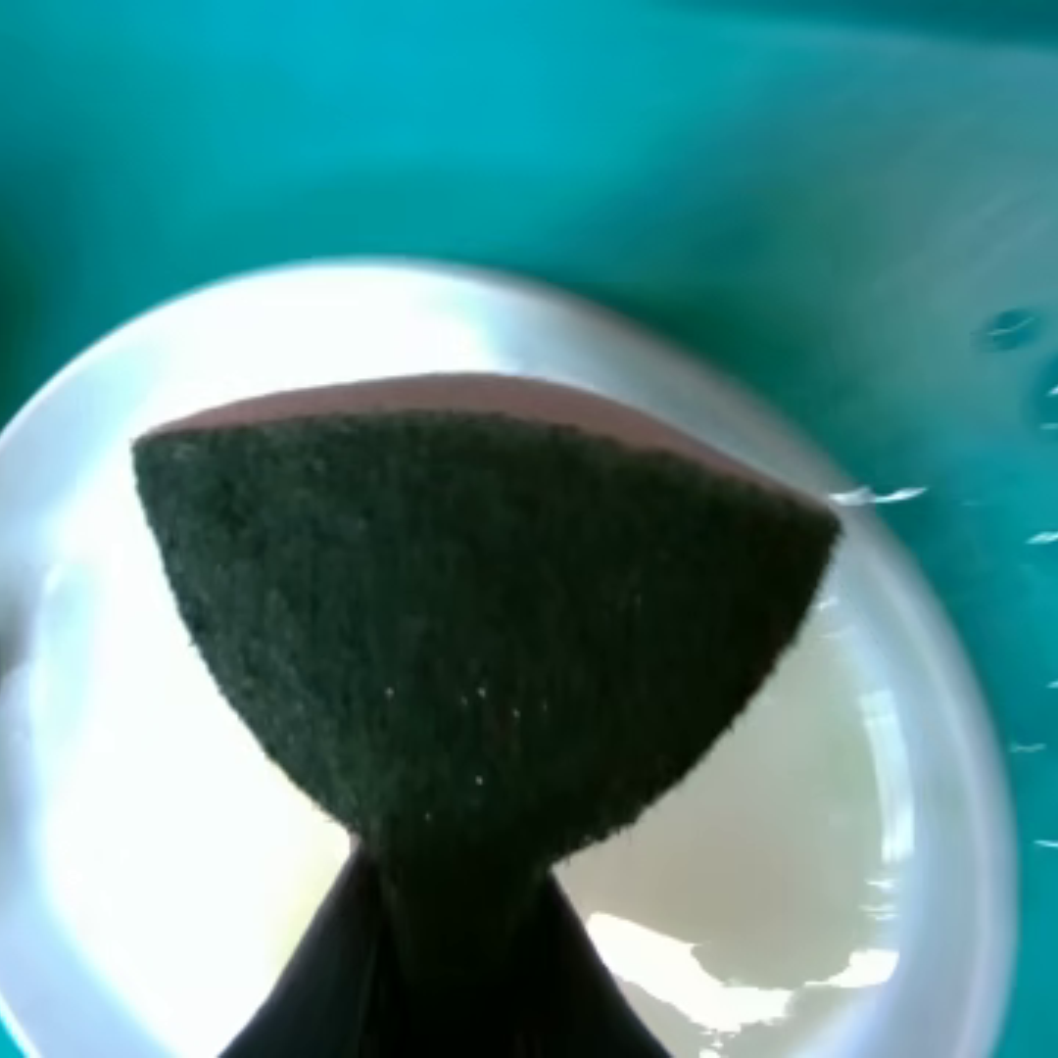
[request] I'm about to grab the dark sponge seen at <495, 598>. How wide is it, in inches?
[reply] 1.8 inches.
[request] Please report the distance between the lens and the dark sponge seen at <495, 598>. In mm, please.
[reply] 71 millimetres.
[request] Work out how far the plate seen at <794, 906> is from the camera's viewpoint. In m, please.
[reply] 0.159 metres.
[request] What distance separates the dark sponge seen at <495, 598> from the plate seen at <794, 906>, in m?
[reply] 0.120 metres.
